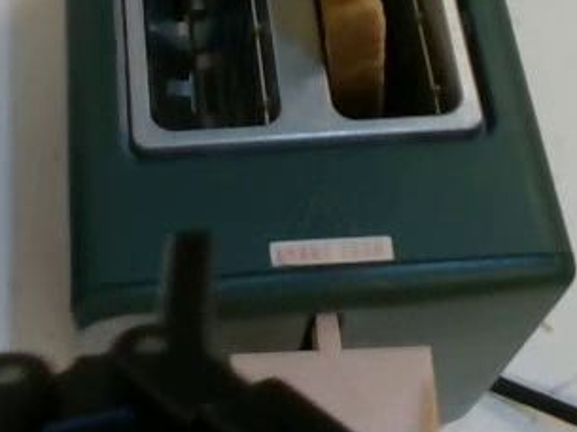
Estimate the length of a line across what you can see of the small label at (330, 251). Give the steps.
True size ≈ 3.0 cm
Edge pixels: (272, 255), (392, 247)
Size in pixels = sqrt((392 - 272)^2 + (255 - 247)^2) = 120 px
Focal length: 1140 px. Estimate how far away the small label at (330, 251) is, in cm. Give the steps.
Distance from the camera = focal length * true size / size in pixels = 1140 * 3.0 / 120 = 28.5 cm
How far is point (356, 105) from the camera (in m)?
0.316
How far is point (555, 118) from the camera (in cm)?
47.9
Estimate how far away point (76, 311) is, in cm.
27.5
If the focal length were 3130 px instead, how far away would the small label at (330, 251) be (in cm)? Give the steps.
Distance from the camera = focal length * true size / size in pixels = 3130 * 3.0 / 120 = 78.2 cm
